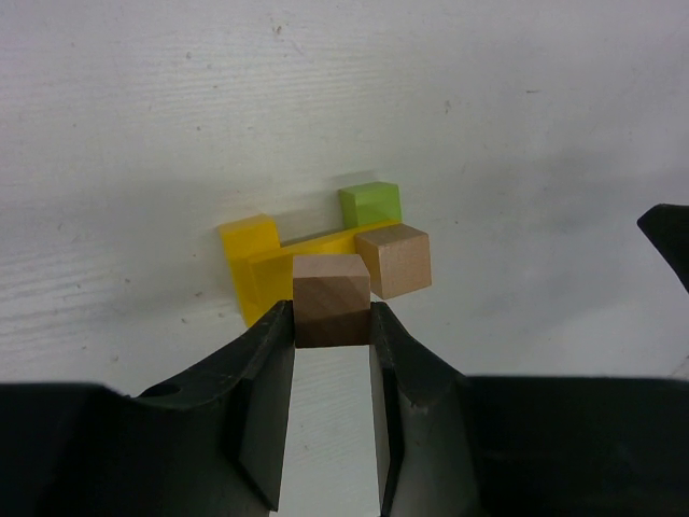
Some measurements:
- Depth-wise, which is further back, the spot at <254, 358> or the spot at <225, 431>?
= spot at <254, 358>
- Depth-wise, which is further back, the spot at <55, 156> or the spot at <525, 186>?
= spot at <525, 186>
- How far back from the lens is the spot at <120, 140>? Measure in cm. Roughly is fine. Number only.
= 18
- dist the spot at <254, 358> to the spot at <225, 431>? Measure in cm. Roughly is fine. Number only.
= 3
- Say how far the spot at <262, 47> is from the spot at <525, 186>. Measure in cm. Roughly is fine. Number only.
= 19
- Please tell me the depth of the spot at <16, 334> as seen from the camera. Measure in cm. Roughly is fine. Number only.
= 19
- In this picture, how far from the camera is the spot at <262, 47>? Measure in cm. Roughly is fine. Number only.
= 20
